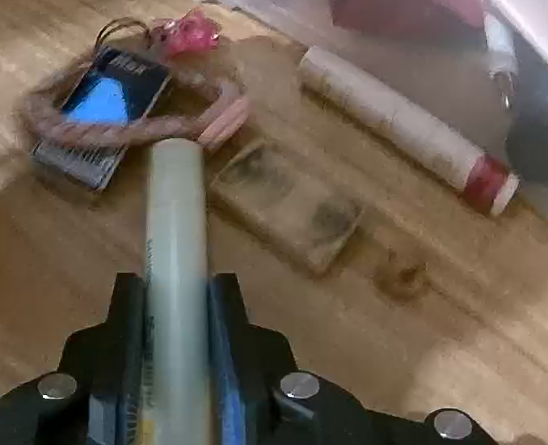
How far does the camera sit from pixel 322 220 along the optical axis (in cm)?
13.6

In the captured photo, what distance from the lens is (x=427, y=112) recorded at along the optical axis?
0.163 metres

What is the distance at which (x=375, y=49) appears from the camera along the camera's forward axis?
15.8 centimetres

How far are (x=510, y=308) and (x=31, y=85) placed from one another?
18.0 cm

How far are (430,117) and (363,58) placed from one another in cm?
3.2

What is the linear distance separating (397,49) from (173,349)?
113 millimetres

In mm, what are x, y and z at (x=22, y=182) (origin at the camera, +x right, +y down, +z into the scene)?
(-79, -12, 143)

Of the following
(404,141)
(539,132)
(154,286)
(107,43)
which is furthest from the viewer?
(107,43)

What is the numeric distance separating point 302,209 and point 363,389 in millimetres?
51

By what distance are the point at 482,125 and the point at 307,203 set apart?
65 millimetres

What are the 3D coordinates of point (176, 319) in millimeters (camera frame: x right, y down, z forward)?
(-22, 22, 111)

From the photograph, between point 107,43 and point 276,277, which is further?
point 107,43

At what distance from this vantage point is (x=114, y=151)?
13.9cm

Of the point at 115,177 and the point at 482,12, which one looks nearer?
the point at 482,12

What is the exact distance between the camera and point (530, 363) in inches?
5.20

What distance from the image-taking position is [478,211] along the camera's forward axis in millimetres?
155

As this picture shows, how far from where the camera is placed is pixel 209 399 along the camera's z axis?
10.7cm

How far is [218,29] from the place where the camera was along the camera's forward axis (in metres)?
0.184

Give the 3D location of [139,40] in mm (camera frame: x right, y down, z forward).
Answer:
(-50, -70, 178)

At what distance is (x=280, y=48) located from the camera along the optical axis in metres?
0.182

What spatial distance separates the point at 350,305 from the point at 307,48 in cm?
9.8

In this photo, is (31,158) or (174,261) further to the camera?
(31,158)

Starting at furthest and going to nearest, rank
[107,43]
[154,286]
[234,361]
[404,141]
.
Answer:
[107,43], [404,141], [154,286], [234,361]
